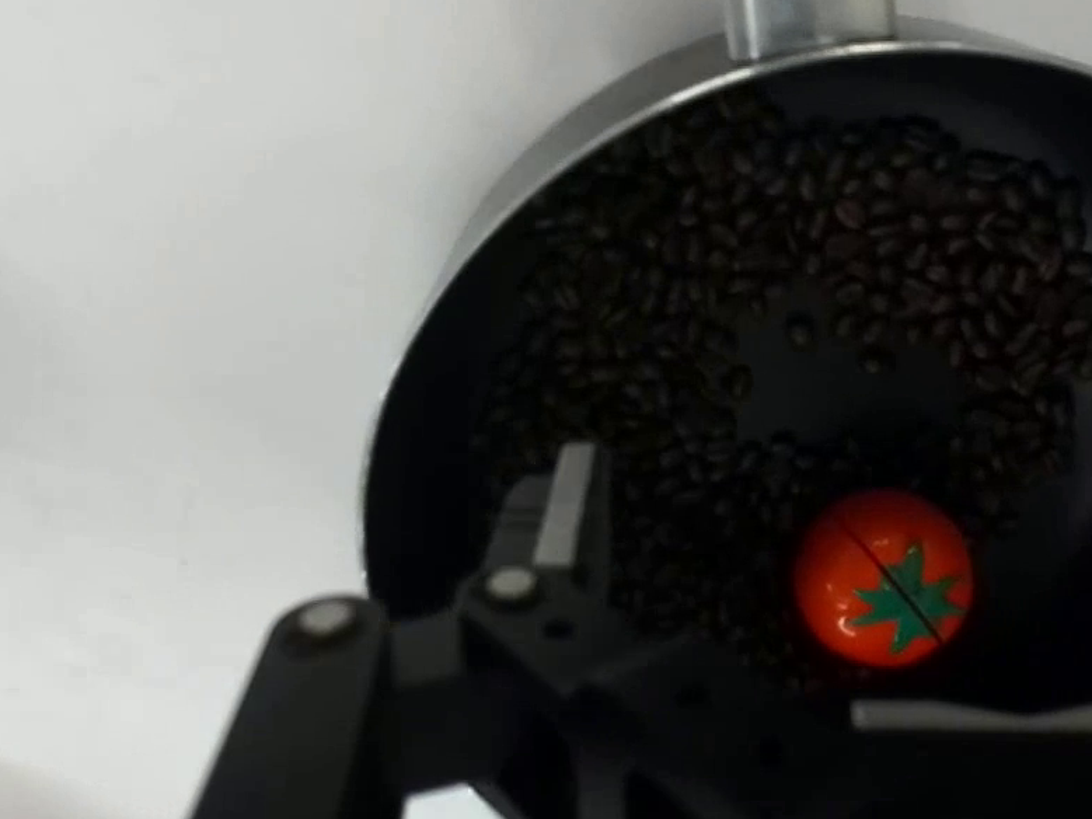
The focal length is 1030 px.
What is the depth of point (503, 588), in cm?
11.3
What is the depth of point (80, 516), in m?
0.356
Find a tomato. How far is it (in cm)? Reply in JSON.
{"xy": [883, 578], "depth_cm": 33.3}
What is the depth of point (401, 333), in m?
0.338
